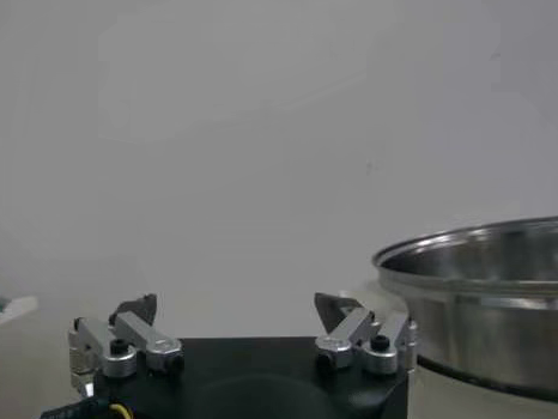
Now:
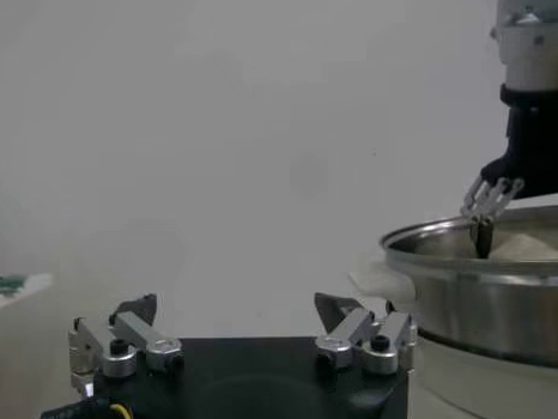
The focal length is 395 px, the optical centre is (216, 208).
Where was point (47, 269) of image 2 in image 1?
[31, 293]
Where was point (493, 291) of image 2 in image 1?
[496, 315]
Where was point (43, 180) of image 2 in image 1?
[30, 199]
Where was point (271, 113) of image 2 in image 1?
[261, 127]
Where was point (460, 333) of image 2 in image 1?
[460, 361]
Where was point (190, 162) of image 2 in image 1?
[180, 179]
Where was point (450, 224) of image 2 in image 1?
[448, 238]
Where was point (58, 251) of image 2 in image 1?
[45, 273]
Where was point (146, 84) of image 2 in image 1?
[134, 100]
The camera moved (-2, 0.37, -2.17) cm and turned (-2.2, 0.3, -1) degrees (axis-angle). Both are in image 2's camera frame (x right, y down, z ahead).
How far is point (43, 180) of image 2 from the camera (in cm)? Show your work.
Match in image 1: (30, 199)
Lens distortion: small
Corrected for the turn = (30, 199) rotated by (2.2, -0.3, 1) degrees = (27, 180)
Parallax in x = 27 - 43 = -16 px
Pixels from centre = 27 - 216 = -189 px
Depth = (focal length × move right - pixels from centre × move ahead) / parallax = (395 × (-2) - (-189) × (-2.17)) / (-16) = (-790 - 410.13) / (-16) = -1200.13 / (-16) = 75.0 cm
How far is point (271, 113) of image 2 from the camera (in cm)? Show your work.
Match in image 1: (261, 127)
Lens distortion: small
Corrected for the turn = (261, 127) rotated by (2.2, -0.3, 1) degrees = (261, 112)
Parallax in x = 261 - 271 = -10 px
Pixels from centre = 261 - 216 = 45 px
Depth = (focal length × move right - pixels from centre × move ahead) / parallax = (395 × (-2) - 45 × (-2.17)) / (-10) = (-790 - (-97.65)) / (-10) = -692.35 / (-10) = 69.2 cm
